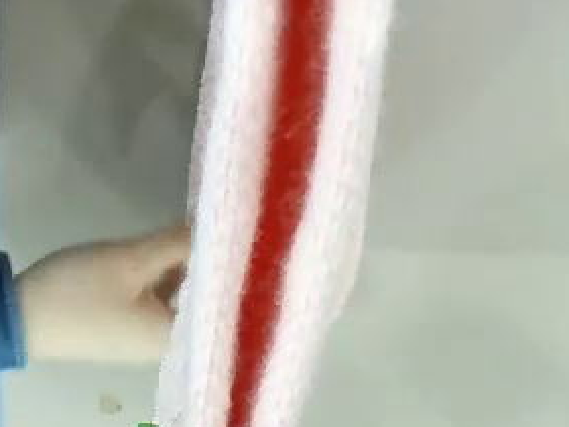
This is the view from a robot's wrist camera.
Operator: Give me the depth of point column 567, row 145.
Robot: 46.1 cm
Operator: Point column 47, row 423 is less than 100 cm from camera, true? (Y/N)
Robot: Y
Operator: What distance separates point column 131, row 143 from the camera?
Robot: 51.1 cm
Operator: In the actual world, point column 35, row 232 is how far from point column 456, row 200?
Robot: 31.0 cm
